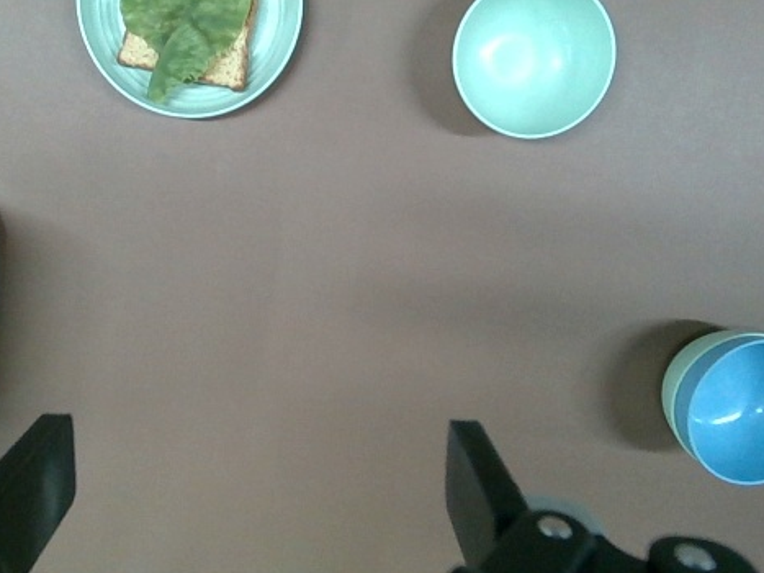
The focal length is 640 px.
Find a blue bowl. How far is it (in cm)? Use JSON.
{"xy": [756, 413], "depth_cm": 60.2}
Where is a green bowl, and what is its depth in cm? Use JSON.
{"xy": [676, 388], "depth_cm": 57.3}
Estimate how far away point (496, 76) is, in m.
0.57
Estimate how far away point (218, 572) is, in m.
0.67
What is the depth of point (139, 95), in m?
0.57
